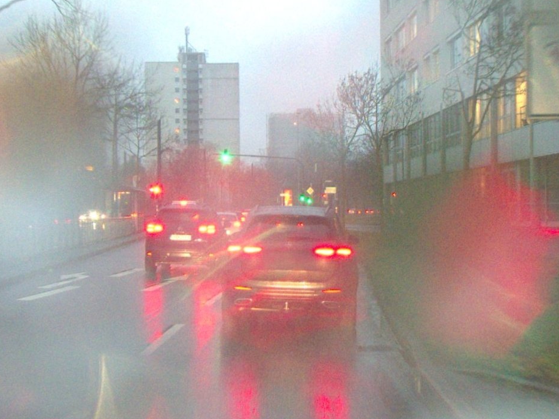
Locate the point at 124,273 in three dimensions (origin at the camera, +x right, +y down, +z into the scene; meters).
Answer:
(-3.71, 1.46, 23.04)

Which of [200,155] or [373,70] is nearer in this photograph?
[373,70]

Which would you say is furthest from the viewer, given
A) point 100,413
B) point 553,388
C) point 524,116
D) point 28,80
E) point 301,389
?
point 28,80

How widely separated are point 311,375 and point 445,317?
6.47 feet

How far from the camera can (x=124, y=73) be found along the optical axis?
37.4m

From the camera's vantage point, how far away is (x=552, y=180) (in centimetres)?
4574

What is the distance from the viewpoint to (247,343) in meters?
12.2

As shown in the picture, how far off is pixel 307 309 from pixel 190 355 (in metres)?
1.58

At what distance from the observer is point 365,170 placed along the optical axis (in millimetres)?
12265

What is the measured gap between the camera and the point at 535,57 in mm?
10128

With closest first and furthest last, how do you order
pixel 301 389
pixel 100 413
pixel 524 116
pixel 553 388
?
pixel 100 413
pixel 553 388
pixel 524 116
pixel 301 389

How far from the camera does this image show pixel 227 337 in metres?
12.2

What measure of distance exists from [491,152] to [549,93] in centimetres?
82

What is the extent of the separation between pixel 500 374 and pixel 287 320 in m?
3.32

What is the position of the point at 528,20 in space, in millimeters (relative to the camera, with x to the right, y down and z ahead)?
(2584, -1873, 10103)

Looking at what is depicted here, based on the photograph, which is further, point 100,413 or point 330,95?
point 330,95

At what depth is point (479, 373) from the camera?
9.60 meters

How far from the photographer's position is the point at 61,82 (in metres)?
36.2

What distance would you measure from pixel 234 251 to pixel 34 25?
24.2 metres

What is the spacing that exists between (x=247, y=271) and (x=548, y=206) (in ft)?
105

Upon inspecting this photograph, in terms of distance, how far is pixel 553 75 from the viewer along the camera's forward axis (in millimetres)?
10072

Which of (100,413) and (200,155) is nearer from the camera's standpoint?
(100,413)

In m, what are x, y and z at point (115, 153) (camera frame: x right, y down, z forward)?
(-8.52, -2.74, 49.74)
